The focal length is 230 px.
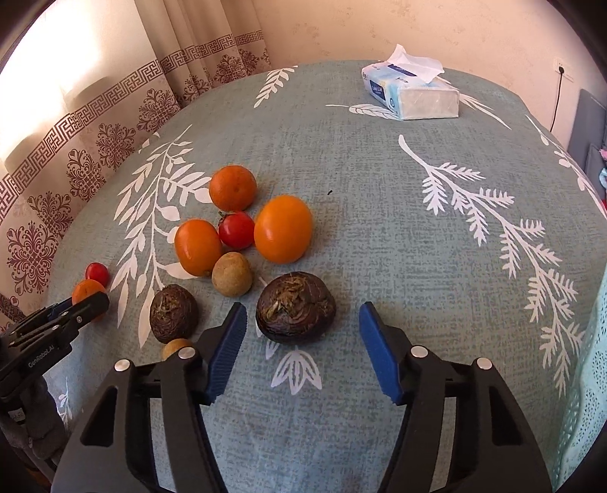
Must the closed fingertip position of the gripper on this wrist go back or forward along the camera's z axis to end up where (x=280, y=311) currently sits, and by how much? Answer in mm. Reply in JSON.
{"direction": "back", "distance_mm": 19}

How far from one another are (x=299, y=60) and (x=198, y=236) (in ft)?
3.512

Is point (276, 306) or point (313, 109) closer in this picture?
point (276, 306)

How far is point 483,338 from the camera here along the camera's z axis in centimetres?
9.4

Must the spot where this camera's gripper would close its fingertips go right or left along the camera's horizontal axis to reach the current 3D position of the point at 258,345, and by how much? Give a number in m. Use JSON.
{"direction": "left", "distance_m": 0.025}

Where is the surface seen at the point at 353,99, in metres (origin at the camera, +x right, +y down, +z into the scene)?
(0.076, -0.217, 0.281)

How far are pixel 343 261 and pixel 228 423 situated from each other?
4.70 inches

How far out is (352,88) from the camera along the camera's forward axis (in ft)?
1.002

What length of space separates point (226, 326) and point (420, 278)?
10.9cm

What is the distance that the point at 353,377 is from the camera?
0.104m

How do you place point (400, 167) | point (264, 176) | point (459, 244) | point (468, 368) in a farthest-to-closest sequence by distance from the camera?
point (264, 176) > point (400, 167) > point (459, 244) > point (468, 368)

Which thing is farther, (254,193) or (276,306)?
(254,193)

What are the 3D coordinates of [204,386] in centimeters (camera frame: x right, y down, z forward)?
(-3.1, 4.4, 6.1)

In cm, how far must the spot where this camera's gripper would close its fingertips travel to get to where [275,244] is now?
4.2

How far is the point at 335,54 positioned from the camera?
74.2cm

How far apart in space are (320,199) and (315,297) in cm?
9.0

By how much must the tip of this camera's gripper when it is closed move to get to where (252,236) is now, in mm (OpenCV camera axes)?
(-34, -45, 29)

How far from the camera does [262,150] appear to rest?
236 mm

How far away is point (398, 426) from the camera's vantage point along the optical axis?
8.2 cm

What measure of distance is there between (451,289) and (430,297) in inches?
0.59

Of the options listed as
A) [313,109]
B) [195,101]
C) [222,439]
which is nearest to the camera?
[222,439]

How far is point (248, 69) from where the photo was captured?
0.794 metres

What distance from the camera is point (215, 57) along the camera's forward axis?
52.8 cm

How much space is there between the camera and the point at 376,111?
245mm

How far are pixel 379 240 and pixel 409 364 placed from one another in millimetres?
92

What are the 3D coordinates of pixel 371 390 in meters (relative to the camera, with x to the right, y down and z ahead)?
(0.035, 0.070, 0.097)
